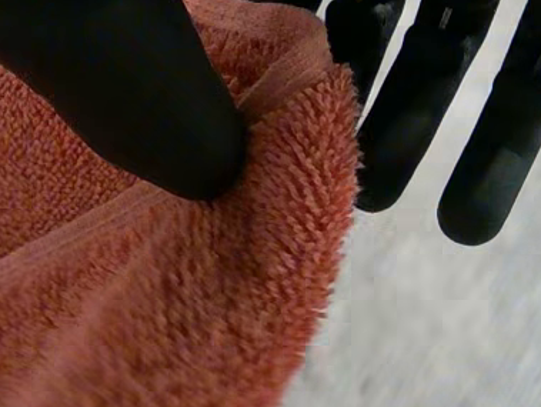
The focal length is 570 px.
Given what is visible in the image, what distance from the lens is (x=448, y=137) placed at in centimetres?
68.2

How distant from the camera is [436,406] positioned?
557 millimetres

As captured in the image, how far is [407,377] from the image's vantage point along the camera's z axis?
0.565 meters

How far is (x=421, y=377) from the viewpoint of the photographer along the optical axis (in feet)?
1.859

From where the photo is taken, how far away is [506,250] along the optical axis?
2.084 ft

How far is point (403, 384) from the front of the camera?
561 millimetres

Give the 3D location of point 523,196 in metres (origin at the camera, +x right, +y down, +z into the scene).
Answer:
(0.307, -0.009, 0.667)

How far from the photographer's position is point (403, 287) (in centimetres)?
60.0

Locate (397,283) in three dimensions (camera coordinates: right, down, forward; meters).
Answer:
(0.138, 0.087, 0.601)

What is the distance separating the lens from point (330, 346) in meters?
0.565

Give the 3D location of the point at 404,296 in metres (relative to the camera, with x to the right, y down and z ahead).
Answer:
(0.145, 0.100, 0.597)

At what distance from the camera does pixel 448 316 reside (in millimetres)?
596
